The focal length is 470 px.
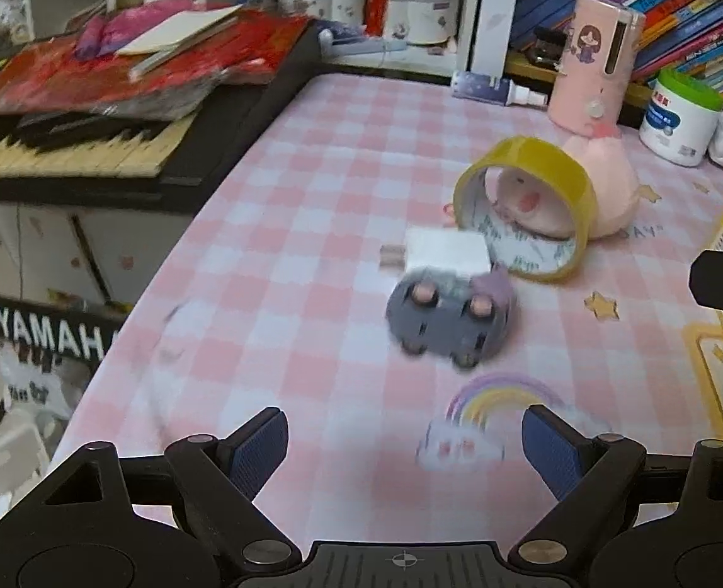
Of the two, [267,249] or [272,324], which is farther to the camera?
[267,249]

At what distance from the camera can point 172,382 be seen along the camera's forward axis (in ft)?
0.770

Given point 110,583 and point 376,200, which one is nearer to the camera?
point 110,583

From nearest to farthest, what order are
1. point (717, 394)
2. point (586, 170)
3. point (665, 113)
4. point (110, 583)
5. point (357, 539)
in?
1. point (110, 583)
2. point (357, 539)
3. point (717, 394)
4. point (586, 170)
5. point (665, 113)

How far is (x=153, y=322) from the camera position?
0.864ft

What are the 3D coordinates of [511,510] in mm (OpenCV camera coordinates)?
(66, 99, 190)

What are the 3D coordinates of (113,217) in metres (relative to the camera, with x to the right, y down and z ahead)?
(-0.541, -0.165, 0.910)

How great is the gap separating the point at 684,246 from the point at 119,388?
43.8 cm

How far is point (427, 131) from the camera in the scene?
448mm

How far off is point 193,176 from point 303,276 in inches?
6.04

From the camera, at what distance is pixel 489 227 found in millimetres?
318

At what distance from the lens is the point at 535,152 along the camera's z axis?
0.260 metres

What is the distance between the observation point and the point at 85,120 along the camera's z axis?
380mm

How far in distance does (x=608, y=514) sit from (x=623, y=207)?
0.277 metres

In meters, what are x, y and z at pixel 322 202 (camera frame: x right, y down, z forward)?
(-0.030, -0.069, 0.352)

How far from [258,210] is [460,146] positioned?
0.207 metres

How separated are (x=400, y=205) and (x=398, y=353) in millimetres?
140

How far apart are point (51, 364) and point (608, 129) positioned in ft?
3.677

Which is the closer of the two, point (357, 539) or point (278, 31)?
point (357, 539)

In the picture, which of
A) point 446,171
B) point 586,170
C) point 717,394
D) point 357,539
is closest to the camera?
point 357,539

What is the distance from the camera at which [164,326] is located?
0.261 m

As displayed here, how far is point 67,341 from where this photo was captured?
2.512 feet

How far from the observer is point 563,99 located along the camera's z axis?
470mm
